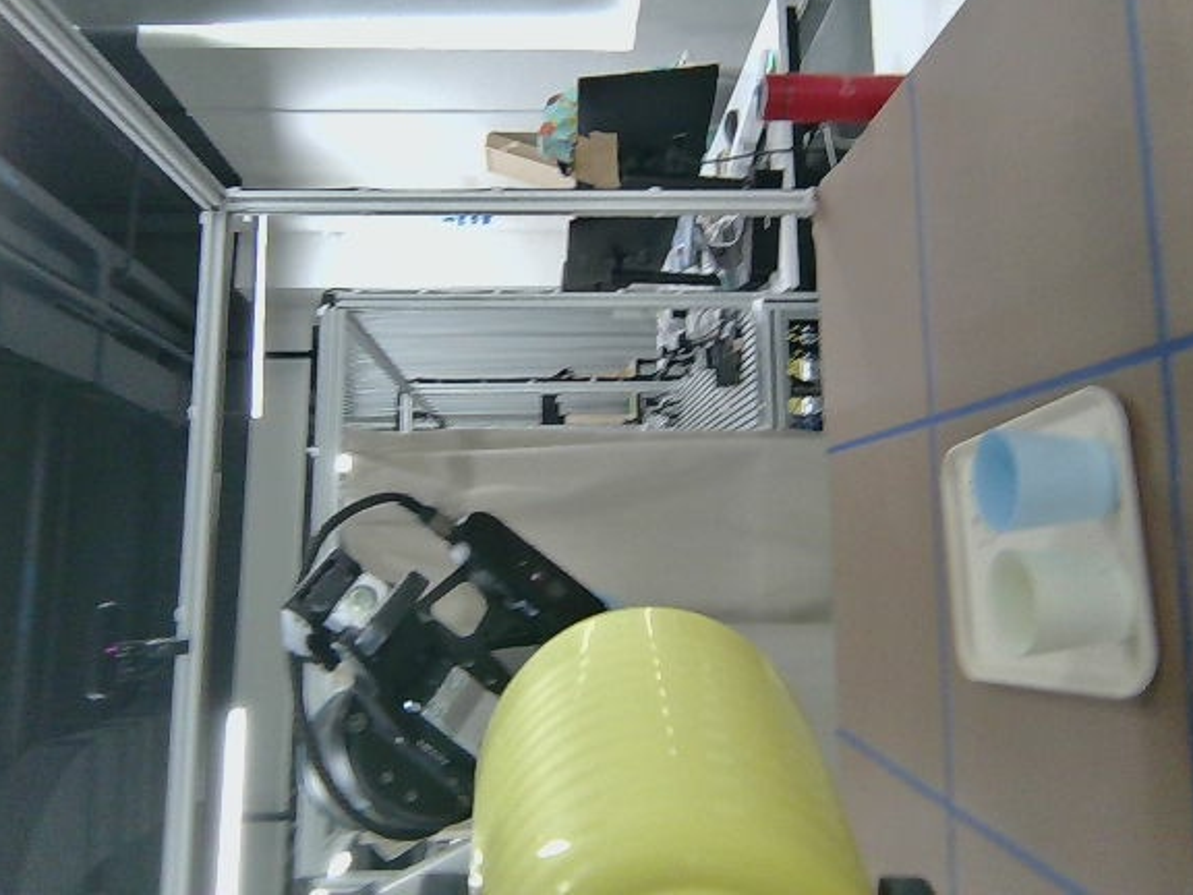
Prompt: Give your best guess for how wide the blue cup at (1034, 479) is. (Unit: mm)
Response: 66mm.

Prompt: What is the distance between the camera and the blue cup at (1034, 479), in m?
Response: 0.680m.

